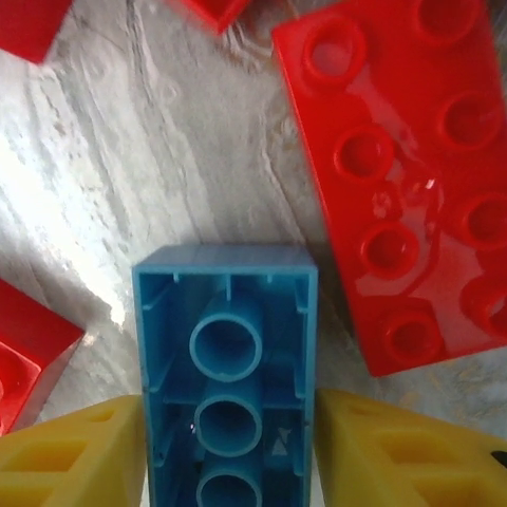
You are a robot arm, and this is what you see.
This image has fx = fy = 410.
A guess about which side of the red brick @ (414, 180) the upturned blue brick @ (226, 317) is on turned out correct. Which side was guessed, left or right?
Left.
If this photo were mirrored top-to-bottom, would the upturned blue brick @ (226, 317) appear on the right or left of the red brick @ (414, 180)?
Left.
